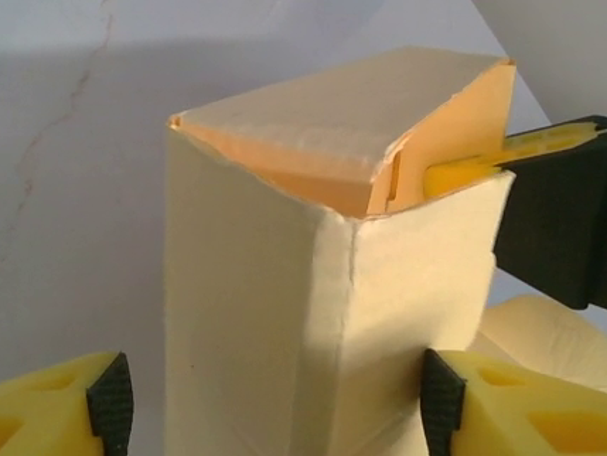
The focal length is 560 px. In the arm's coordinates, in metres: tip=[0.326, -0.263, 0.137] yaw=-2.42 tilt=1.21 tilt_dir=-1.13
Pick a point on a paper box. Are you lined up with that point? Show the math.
Paper box: at (316, 272)
Where the gripper would land if it went straight down: (277, 379)
Gap right in the picture ≈ -0.013 m (measured in the arm's xy plane; from this camera angle, the point appears right of the landing spot)
Gap up in the picture ≈ 0.005 m
Picture right, in the arm's axes = (cos(yaw), sin(yaw)) = (cos(-2.42), sin(-2.42)) = (-0.751, -0.661)
Picture up, in the arm's axes = (-sin(yaw), cos(yaw)) = (0.661, -0.751)
Move = gap right * picture right + gap up * picture up = -0.013 * (-0.751, -0.661) + 0.005 * (0.661, -0.751) = (0.013, 0.005) m
Goal = tip + move = (0.326, -0.263) + (0.013, 0.005) = (0.339, -0.258) m
Distance to move = sqrt(0.013^2 + 0.005^2) = 0.014 m
Lined up (within 0.02 m)? 0.014 < 0.02, so yes
